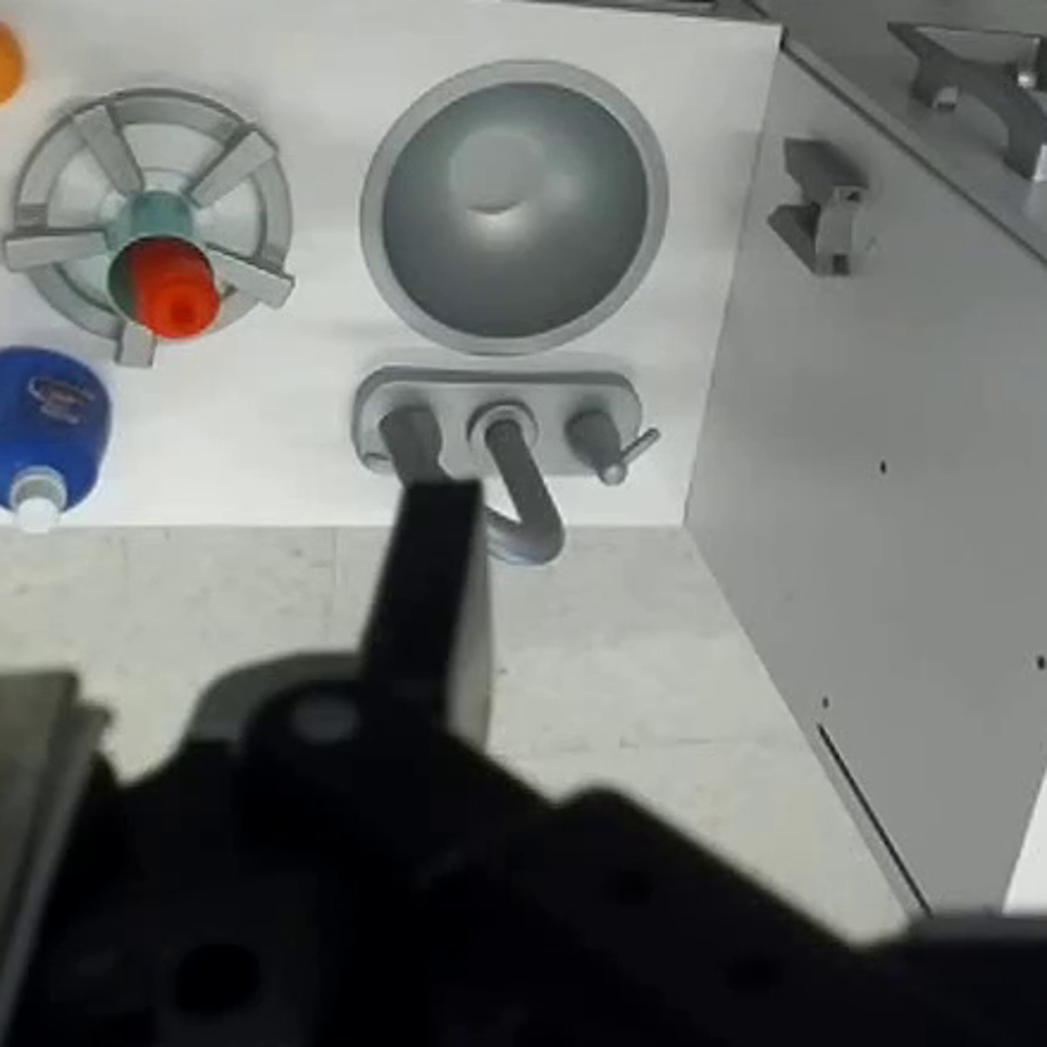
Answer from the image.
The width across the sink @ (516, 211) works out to 16.0 centimeters.
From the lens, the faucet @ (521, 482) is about 88.8 centimeters away.
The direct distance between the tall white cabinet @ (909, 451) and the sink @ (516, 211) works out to 27.8 centimeters.
